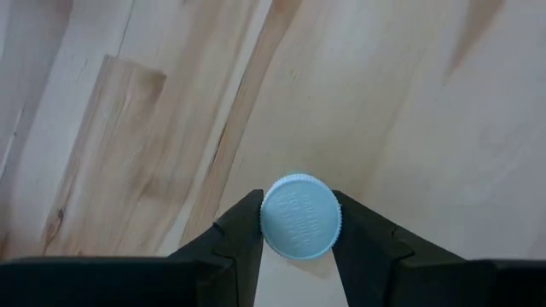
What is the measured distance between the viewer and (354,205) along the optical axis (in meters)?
0.09

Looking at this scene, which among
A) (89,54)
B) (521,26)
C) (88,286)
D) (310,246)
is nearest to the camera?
(88,286)

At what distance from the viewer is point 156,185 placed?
17.1 cm

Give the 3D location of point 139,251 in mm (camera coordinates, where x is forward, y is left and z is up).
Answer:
(174, 86, -61)

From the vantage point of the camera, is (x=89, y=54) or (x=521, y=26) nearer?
(x=521, y=26)

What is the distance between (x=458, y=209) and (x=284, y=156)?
0.10 meters

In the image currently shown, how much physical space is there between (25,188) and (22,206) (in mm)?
13

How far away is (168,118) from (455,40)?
17.0 cm

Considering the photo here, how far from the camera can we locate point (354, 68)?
0.16 meters

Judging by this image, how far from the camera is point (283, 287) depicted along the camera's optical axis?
16.4 cm

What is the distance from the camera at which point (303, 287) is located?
0.16 meters

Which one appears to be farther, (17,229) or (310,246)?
(17,229)

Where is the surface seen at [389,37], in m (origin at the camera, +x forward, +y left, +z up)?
(0.153, -0.064, 0.066)

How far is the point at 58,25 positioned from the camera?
0.577 ft

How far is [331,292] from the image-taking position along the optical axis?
16.0 cm

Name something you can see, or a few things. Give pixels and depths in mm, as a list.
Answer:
- blue-capped bottle (299, 216): 89 mm

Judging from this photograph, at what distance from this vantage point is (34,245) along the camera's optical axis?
0.18 m

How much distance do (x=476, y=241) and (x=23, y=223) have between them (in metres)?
0.28
